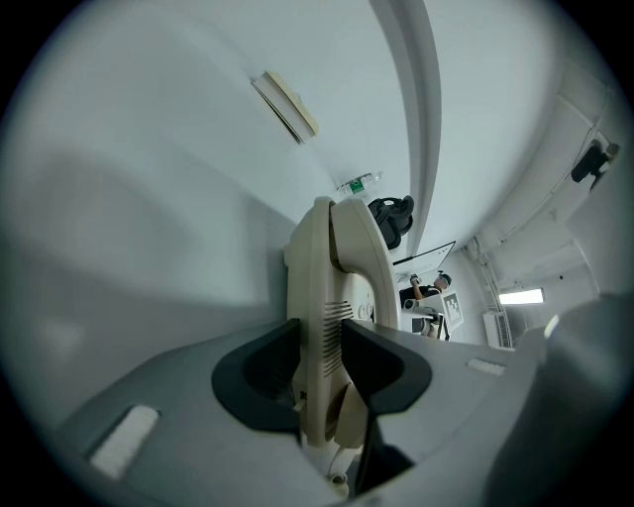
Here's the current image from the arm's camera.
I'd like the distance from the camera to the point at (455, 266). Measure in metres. Its depth is about 3.240 m.
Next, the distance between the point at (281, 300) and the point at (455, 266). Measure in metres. Best guess: 4.852 m.
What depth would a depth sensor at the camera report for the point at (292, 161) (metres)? Roughly 0.306 m from the viewpoint.
